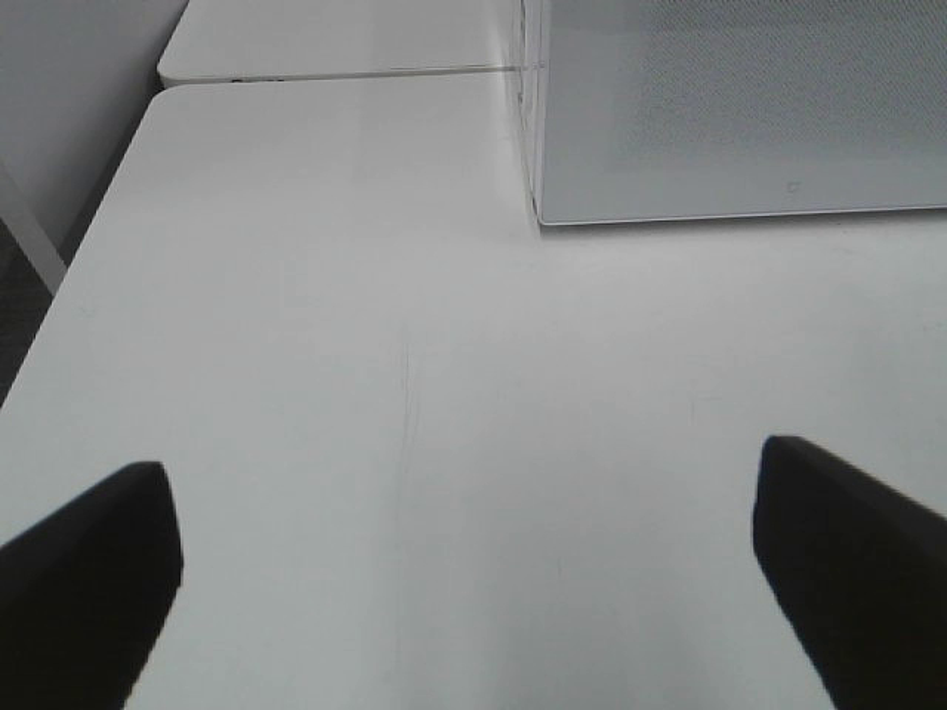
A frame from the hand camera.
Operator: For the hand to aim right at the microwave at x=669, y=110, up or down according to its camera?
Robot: up
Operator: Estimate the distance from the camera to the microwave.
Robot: 0.459 meters
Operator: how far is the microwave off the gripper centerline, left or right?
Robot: right 0.130 meters
